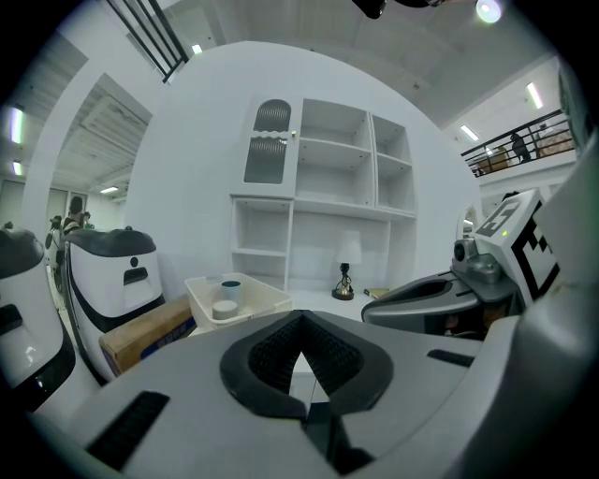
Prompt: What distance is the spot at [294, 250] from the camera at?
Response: Seen from the camera, the spot at [294, 250] lies at a depth of 88.1 cm.

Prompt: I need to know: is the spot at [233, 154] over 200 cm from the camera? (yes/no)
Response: no

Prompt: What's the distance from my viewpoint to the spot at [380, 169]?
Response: Seen from the camera, the spot at [380, 169] lies at a depth of 78.2 cm.

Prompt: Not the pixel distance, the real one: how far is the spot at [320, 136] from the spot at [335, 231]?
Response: The estimated distance from the spot at [335, 231] to the spot at [320, 136] is 68.2 cm.

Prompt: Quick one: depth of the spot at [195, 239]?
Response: As far as I can tell, the spot at [195, 239] is 84.7 cm from the camera.

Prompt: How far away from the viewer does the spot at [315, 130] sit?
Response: Relative to the camera, the spot at [315, 130] sits at a depth of 84.8 cm.

